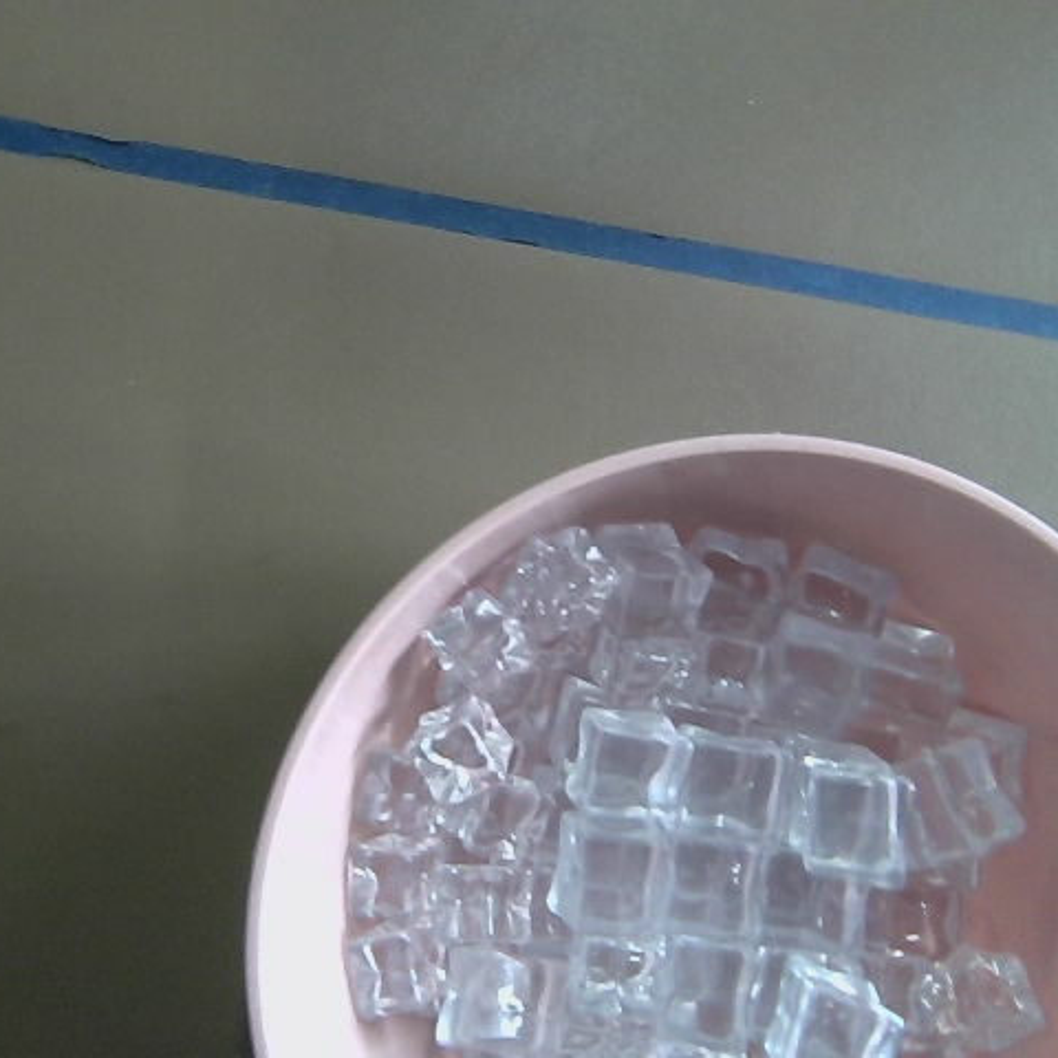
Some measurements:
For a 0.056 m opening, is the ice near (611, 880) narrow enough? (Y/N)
Y.

